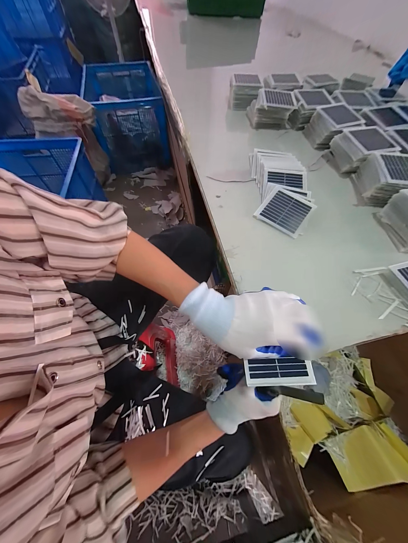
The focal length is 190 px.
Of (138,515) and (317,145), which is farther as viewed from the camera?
(138,515)

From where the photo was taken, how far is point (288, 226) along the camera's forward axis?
1.218ft

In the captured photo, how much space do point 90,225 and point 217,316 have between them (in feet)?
0.662

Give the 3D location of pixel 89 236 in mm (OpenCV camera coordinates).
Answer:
(-143, -44, 234)

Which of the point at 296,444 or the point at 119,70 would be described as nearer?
the point at 296,444

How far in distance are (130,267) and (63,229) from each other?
0.283 feet

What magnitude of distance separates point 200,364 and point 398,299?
0.741m

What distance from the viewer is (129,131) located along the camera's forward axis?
1.454 metres

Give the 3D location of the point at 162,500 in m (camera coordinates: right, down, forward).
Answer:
(-0.158, 0.879, 0.716)

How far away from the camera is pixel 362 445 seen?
21.87 inches

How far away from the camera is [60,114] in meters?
1.023

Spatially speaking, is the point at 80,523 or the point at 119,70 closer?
the point at 80,523

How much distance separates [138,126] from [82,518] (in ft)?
6.221

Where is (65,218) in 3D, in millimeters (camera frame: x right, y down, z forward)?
(-156, -60, 210)

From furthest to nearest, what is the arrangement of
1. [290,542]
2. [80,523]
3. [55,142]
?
[55,142]
[290,542]
[80,523]

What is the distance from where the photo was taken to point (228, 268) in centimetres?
33.2

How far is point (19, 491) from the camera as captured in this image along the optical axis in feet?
0.491

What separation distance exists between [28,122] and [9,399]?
2.452 meters

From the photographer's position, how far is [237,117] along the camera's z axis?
0.634 m

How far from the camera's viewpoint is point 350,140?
1.436 feet

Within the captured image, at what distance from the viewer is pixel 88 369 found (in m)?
0.239

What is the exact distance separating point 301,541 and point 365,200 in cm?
67.8

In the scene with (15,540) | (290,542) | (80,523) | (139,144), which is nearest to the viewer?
(15,540)
